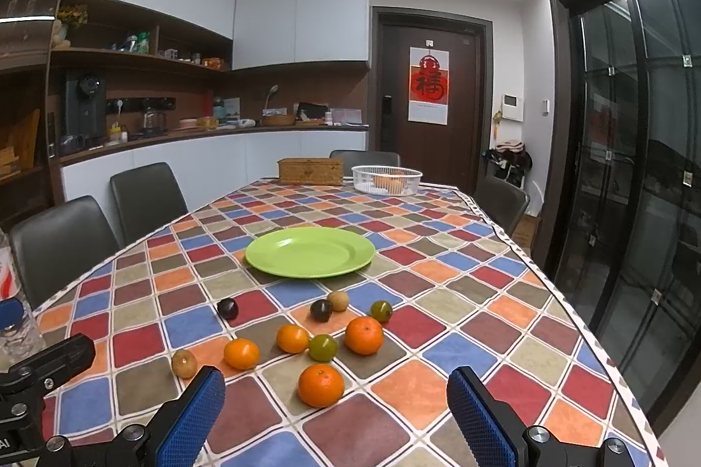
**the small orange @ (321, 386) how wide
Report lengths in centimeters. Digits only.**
3.9

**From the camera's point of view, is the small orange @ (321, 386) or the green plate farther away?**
green plate

